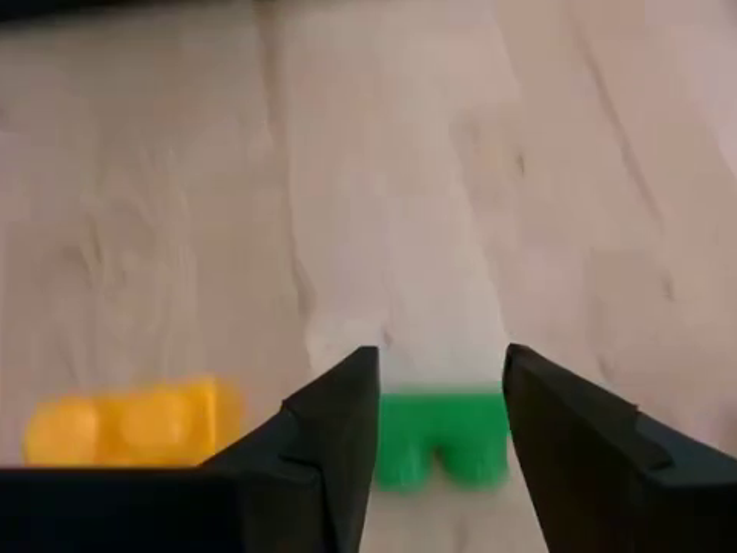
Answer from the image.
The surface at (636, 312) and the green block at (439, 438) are 0.118 metres apart.
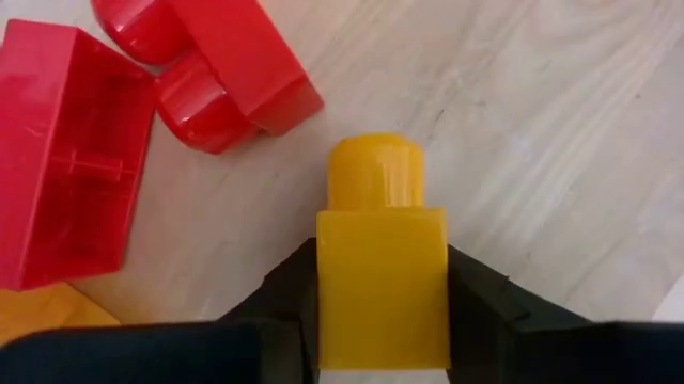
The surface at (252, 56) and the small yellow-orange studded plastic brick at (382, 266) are 0.057 metres apart.
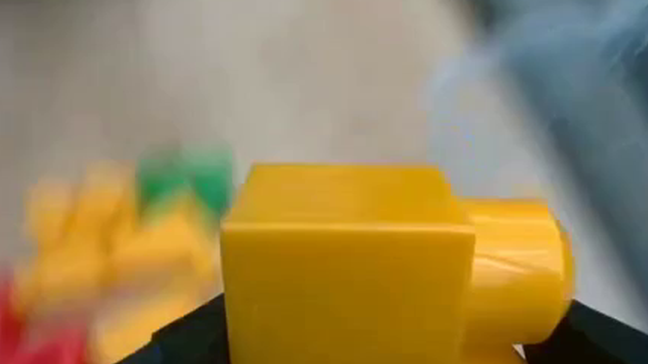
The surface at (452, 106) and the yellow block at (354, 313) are 0.393 metres apart.
